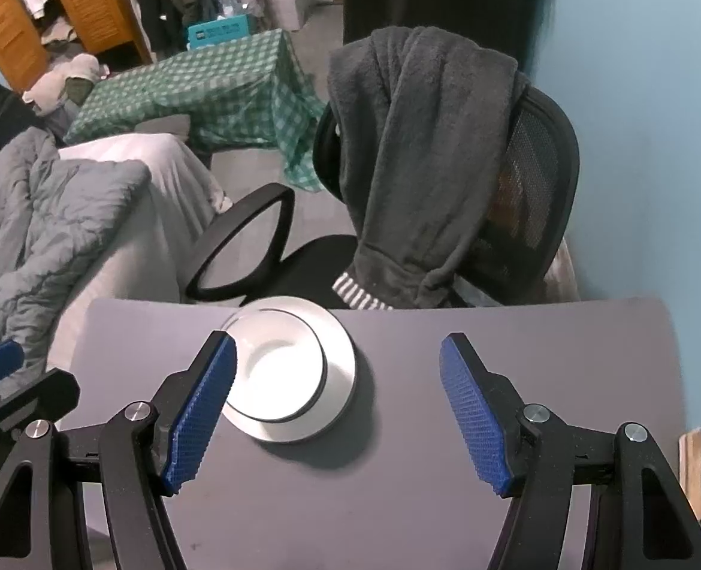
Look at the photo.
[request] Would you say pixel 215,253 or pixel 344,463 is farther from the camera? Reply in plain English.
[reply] It's pixel 215,253.
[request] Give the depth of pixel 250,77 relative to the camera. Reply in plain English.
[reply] Pixel 250,77 sits about 121.0 cm away.
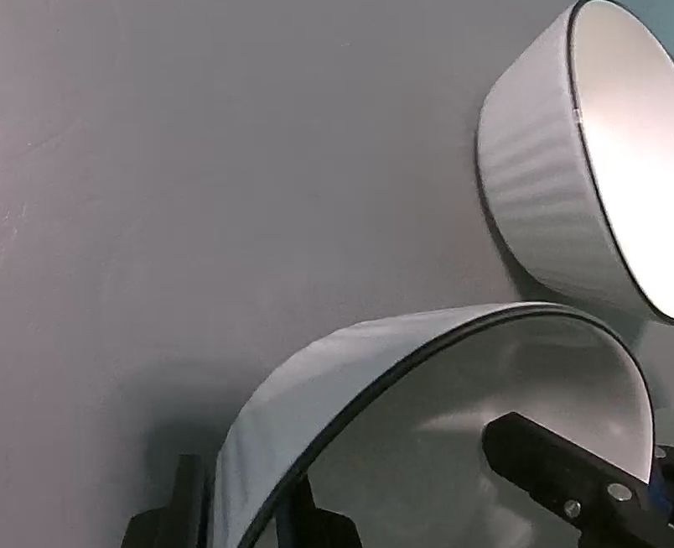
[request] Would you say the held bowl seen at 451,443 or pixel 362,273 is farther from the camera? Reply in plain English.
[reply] It's pixel 362,273.
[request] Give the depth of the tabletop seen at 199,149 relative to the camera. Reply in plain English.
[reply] The tabletop seen at 199,149 sits about 14.4 cm away.
